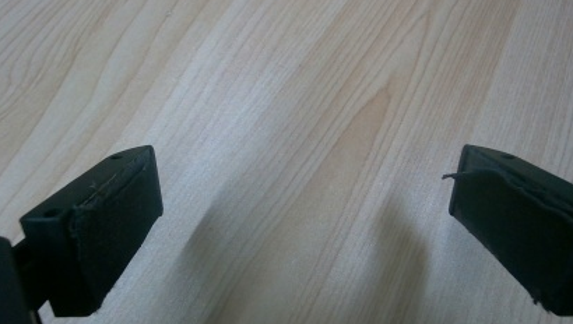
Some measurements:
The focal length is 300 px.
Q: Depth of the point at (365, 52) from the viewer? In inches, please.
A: 5.5 inches
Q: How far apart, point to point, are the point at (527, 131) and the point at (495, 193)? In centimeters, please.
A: 7.2 centimeters
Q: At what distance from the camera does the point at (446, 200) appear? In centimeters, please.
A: 11.4 centimeters
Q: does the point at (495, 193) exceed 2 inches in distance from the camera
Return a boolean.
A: true
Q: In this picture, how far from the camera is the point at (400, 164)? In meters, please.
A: 0.119 meters
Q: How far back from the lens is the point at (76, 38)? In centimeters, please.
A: 14.6 centimeters
